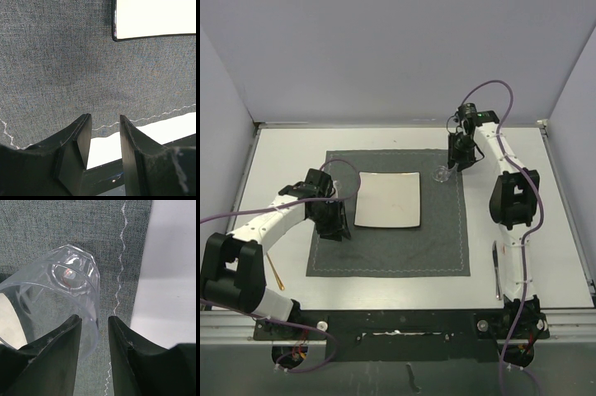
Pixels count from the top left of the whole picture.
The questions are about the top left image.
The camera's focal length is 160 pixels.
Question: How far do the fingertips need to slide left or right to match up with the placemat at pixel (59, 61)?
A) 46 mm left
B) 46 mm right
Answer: A

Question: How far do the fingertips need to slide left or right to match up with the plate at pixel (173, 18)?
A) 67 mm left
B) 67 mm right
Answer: B

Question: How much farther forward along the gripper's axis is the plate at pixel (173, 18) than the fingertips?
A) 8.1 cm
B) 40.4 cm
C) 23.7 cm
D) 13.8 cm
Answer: A

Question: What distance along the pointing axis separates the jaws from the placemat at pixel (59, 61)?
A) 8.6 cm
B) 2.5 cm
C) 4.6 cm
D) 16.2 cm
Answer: C

